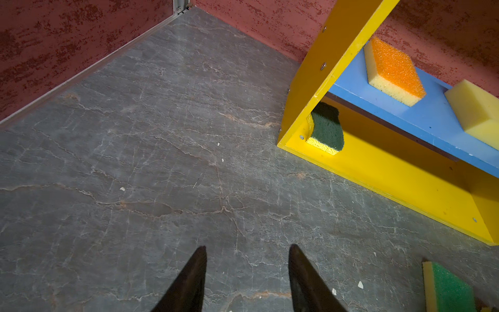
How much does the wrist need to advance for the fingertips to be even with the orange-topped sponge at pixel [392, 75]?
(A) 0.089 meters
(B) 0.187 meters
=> (B) 0.187 meters
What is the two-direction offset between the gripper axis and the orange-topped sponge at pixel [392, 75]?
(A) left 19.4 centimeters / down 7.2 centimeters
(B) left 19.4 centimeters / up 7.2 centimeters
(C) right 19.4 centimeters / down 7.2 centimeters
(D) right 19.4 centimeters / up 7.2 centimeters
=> (D) right 19.4 centimeters / up 7.2 centimeters
